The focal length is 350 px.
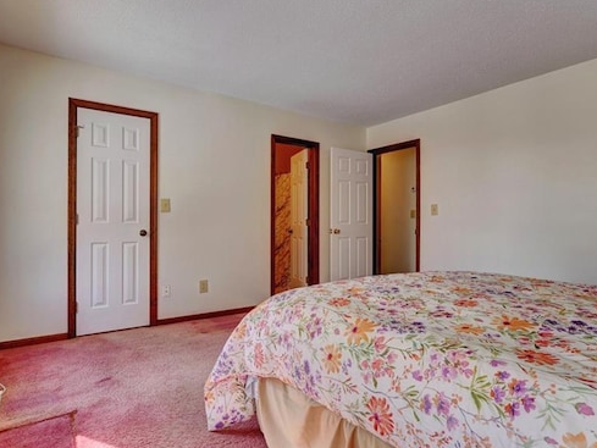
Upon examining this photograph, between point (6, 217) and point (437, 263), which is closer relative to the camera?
point (6, 217)

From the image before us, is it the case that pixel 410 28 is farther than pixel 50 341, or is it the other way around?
pixel 50 341

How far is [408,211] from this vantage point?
522 centimetres

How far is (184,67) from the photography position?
9.51 ft

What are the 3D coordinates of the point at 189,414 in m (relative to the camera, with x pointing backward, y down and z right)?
(-1.71, 0.91, -0.52)

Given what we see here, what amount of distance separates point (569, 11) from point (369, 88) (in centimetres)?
154

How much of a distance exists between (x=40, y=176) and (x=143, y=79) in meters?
1.16

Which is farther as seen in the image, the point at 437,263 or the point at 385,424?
the point at 437,263

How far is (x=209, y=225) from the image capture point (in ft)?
11.4

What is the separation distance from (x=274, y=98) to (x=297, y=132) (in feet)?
1.91

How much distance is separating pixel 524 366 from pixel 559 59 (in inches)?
114

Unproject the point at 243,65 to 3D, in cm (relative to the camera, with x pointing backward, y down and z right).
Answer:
(-284, -127, -44)

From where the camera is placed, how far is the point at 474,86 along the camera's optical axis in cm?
322

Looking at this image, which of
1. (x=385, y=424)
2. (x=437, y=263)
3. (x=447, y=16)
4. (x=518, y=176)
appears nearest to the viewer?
(x=385, y=424)

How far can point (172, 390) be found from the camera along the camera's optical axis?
6.44ft

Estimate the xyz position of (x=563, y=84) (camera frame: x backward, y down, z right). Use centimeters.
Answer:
(-283, -112, 214)

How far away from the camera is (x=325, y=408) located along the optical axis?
120 cm

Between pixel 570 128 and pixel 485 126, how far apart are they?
28.3 inches

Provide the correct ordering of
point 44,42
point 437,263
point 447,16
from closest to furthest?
point 447,16
point 44,42
point 437,263

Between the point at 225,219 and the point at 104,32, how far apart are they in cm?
180

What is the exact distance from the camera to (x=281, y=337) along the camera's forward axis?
4.29 ft

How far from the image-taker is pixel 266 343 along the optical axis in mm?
1372

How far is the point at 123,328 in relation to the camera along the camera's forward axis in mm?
3024
